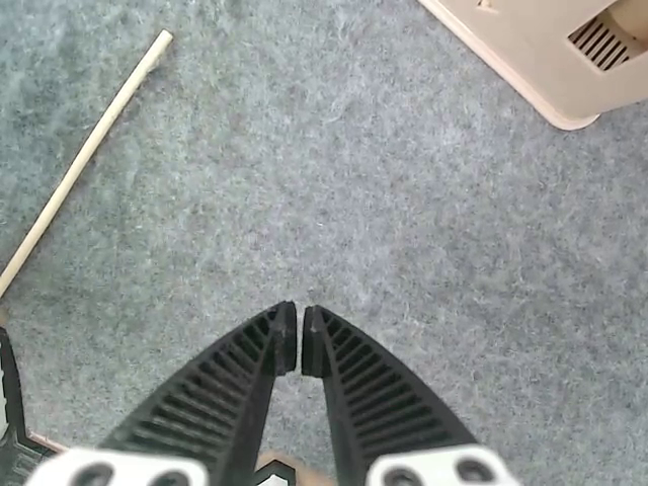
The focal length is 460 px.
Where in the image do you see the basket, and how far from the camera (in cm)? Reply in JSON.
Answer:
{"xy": [537, 57], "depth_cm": 21.9}

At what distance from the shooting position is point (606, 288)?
0.849 feet

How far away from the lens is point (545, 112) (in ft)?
0.82

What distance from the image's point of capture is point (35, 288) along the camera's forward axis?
0.25 m

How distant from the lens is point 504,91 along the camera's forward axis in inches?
9.89

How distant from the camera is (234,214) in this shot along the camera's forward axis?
0.824 feet

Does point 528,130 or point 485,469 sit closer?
point 485,469

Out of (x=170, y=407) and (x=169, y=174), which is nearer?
(x=170, y=407)

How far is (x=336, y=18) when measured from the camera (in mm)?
247

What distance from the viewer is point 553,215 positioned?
25.6 centimetres

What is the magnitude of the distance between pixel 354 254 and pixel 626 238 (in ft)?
0.50

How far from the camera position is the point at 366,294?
25.6cm

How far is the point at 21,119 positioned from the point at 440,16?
0.23m

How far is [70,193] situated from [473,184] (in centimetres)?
22.0

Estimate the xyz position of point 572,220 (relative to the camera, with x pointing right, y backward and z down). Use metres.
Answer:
(0.134, -0.256, -0.013)

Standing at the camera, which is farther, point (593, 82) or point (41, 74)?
point (41, 74)

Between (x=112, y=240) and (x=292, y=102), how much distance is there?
123mm

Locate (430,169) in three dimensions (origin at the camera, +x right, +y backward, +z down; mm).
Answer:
(54, -253, -41)
